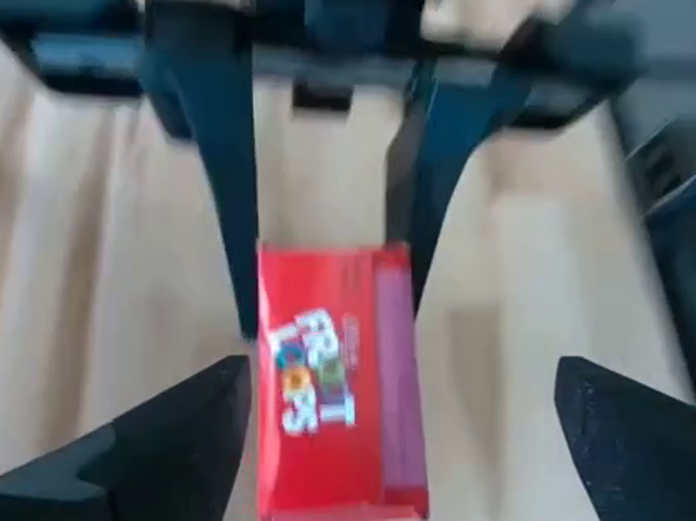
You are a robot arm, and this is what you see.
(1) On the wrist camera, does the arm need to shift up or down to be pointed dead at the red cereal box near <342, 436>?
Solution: down
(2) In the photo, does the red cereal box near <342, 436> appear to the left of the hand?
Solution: yep
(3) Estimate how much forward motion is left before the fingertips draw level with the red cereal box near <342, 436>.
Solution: 0.2 inches
